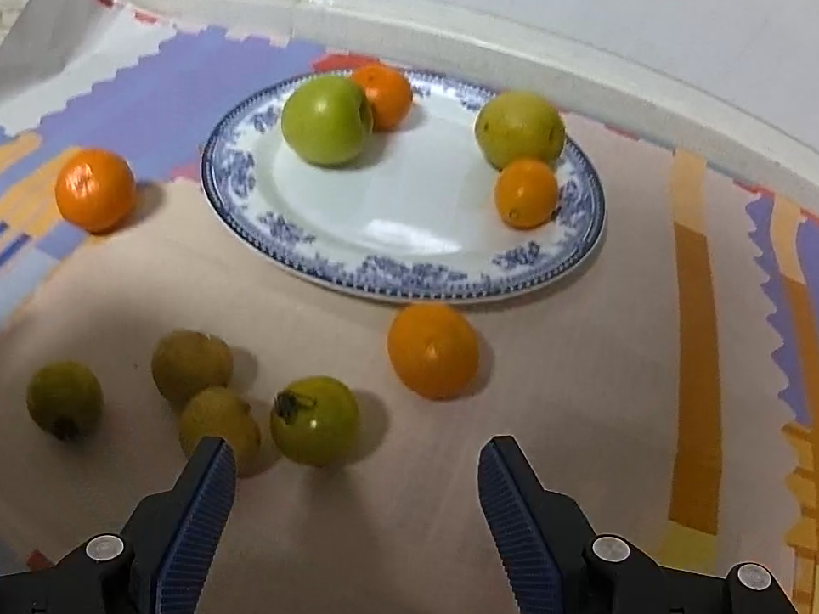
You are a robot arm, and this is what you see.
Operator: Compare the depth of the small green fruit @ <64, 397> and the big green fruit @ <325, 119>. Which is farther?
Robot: the big green fruit
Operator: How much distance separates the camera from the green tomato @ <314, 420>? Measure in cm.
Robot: about 14.9 cm
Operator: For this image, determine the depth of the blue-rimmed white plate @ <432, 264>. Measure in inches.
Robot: about 8.6 in
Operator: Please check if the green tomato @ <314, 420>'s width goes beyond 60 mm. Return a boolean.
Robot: false
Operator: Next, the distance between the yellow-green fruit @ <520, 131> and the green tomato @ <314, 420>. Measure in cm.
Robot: about 18.7 cm
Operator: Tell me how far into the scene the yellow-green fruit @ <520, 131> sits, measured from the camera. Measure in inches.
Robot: about 9.9 in
